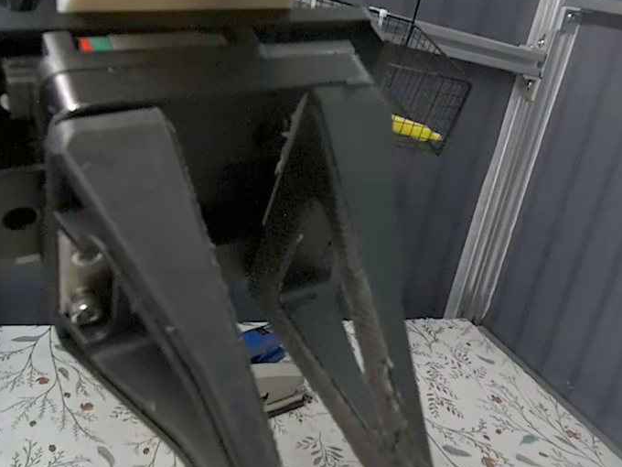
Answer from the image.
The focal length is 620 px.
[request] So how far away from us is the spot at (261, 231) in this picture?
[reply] It's 16.8 centimetres away.
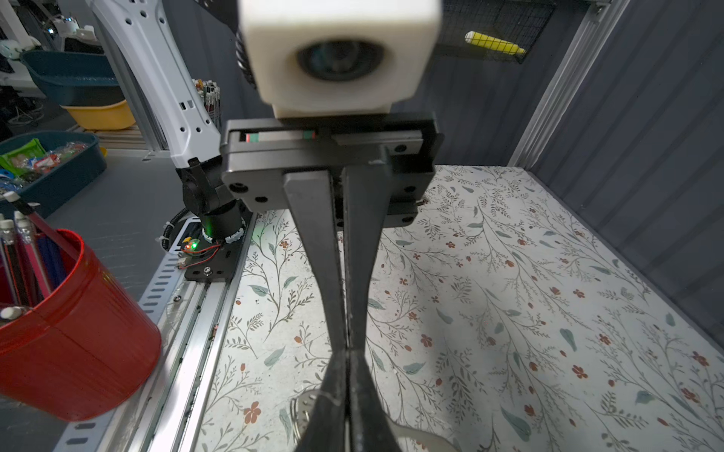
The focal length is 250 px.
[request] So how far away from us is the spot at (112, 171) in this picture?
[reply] It's 57.0 centimetres away.
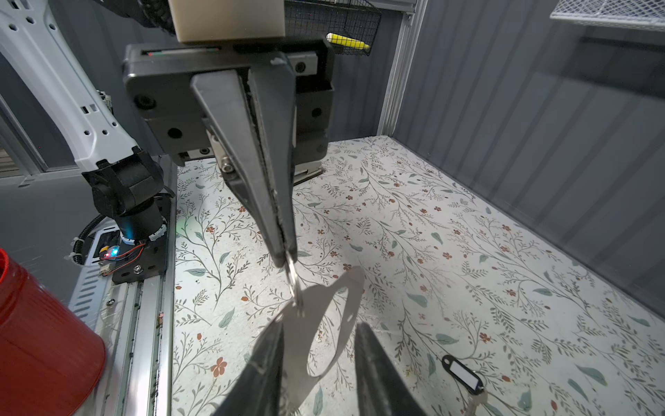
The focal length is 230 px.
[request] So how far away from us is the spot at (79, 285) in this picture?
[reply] It's 35.0 centimetres away.
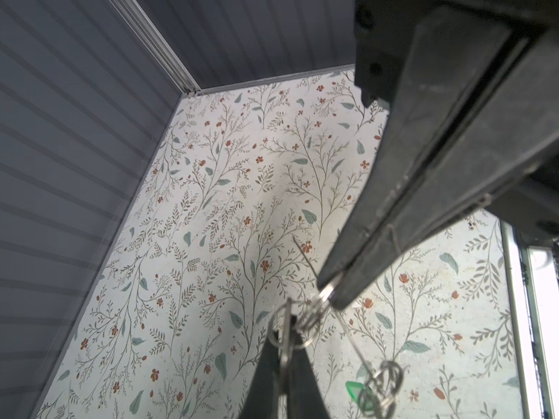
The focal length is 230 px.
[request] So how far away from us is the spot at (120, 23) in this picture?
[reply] It's 56.7 centimetres away.
